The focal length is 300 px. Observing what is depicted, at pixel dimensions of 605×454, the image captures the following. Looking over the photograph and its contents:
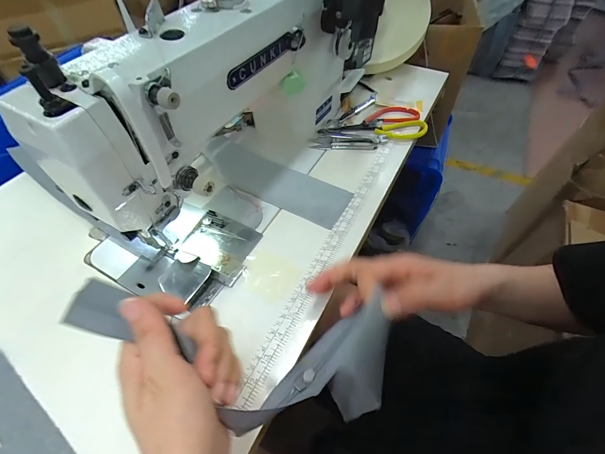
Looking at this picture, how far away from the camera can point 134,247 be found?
0.39 meters

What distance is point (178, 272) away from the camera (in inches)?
14.18

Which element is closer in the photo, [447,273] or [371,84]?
[447,273]

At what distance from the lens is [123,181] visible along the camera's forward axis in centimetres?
24.7

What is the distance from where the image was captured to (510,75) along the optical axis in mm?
1669

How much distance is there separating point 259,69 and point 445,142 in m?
0.69

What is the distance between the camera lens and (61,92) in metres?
0.21

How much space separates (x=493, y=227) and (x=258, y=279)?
1.29 metres

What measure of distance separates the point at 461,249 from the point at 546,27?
4.908 ft

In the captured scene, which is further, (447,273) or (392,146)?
(392,146)

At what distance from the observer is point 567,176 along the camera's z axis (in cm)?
86.0

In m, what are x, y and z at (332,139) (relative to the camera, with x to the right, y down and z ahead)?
(0.051, -0.150, 0.514)

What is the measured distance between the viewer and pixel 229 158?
479 millimetres

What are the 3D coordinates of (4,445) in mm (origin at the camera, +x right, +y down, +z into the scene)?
(-263, 193, 266)

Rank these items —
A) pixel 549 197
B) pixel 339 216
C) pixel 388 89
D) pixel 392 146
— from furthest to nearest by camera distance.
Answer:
pixel 549 197 → pixel 388 89 → pixel 392 146 → pixel 339 216

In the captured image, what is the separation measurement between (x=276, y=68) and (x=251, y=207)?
0.18m

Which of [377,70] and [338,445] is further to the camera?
[377,70]

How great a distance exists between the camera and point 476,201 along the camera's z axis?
1.34 meters

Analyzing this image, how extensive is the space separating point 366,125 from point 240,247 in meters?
0.32

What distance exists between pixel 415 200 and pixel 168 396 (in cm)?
94.2

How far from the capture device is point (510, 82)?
168.4 cm

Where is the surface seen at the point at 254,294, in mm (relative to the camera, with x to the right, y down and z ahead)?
(-57, 80, 355)

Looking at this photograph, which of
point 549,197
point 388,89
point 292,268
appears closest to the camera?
point 292,268
